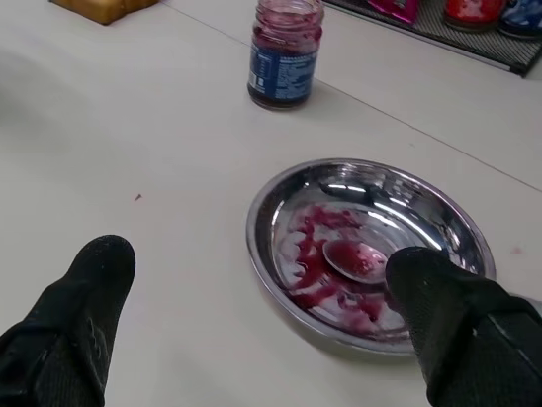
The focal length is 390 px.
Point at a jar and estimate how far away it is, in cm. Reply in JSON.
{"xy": [288, 25], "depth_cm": 29.4}
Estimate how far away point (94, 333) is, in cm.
7.6
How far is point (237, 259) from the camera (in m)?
0.239
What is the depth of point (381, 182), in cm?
26.2
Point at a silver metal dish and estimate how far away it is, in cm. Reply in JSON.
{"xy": [325, 208], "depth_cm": 26.1}
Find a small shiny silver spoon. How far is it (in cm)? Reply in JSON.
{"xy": [356, 259], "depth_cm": 23.3}
